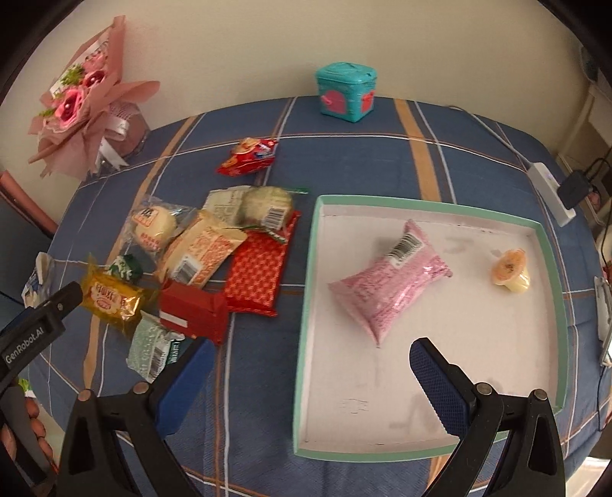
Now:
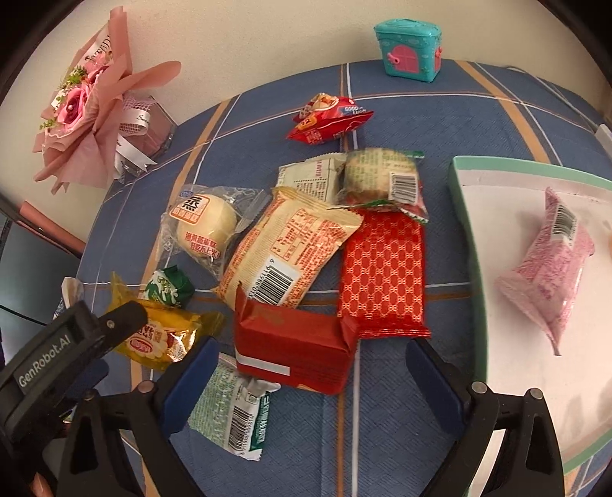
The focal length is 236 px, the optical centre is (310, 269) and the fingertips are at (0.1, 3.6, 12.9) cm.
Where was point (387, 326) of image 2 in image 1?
[249, 306]
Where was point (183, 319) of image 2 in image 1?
[132, 290]
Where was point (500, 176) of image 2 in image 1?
[368, 209]
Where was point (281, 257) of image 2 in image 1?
[192, 255]
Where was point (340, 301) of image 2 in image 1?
[224, 287]
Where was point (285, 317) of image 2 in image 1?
[186, 290]
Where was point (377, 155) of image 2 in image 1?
[267, 192]
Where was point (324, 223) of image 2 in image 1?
[220, 237]
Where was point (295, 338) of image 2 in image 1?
[188, 301]
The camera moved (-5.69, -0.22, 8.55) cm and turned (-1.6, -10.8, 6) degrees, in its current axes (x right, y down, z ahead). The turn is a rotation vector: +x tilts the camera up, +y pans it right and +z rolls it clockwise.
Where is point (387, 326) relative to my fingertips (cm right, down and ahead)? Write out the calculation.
Match in image 1: (249, 306)
Lens distortion: too large to triangulate
Estimated depth ≈ 12.8 cm
Right of the camera ≈ 4.4 cm
Down from the camera ≈ 3.3 cm
From the fingertips = (right, down, depth) − fingertips = (4.4, 3.3, 12.8) − (0.1, 3.6, 12.9) = (4.3, -0.3, -0.1) cm
Between the fingers? maybe
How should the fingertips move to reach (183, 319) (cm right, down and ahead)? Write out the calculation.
Match in image 1: (132, 290)
Lens distortion: too large to triangulate
Estimated depth ≈ 15.4 cm
Right of the camera ≈ -9.4 cm
Down from the camera ≈ 3.7 cm
From the fingertips = (right, down, depth) − fingertips = (-9.4, 3.7, 15.4) − (0.1, 3.6, 12.9) = (-9.5, 0.1, 2.5) cm
Between the fingers? no
